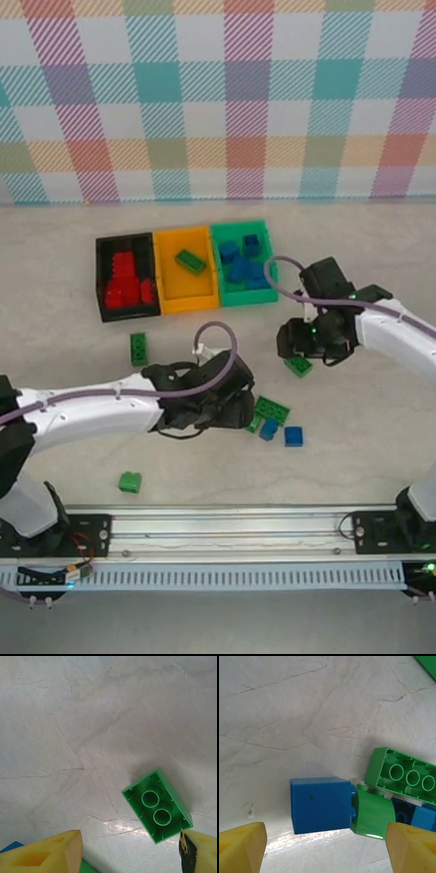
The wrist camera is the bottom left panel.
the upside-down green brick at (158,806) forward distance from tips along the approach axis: 4.5 cm
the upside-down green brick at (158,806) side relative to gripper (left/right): right
